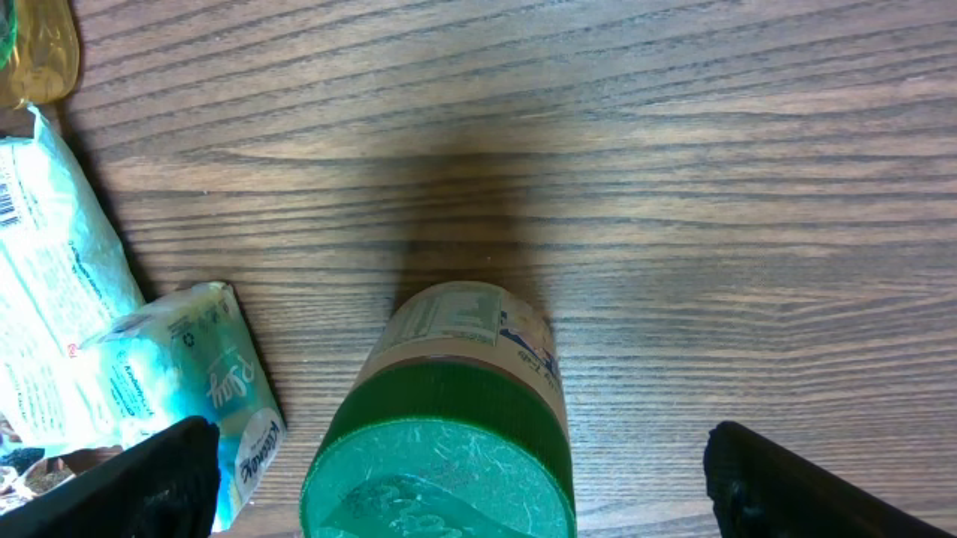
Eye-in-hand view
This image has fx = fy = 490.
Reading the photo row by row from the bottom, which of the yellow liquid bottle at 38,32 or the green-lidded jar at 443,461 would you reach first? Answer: the green-lidded jar
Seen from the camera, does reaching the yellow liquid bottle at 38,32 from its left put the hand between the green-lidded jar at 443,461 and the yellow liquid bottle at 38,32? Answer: no
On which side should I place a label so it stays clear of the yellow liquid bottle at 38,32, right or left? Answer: right
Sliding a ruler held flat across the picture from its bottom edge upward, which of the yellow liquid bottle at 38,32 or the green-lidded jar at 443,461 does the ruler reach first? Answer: the green-lidded jar
